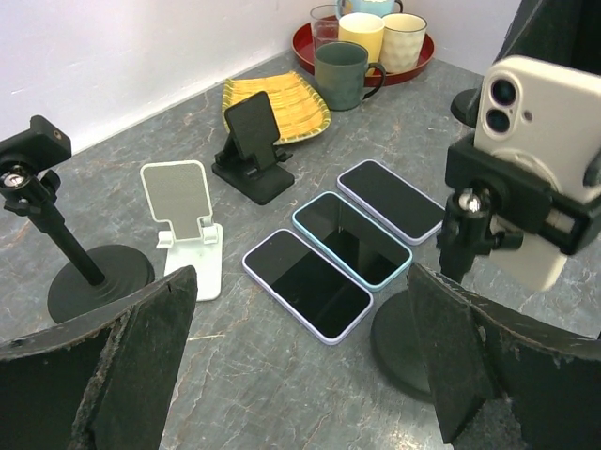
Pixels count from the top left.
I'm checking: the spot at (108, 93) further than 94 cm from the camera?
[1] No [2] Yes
[1]
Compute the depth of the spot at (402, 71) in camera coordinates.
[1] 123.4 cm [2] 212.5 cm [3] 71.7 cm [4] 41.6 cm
[3]
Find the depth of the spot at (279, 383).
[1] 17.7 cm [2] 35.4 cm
[2]
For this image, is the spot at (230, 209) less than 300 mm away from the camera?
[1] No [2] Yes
[1]
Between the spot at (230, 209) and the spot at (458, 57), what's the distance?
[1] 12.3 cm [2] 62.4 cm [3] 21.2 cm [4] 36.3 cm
[2]
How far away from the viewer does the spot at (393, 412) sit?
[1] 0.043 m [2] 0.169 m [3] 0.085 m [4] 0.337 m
[4]
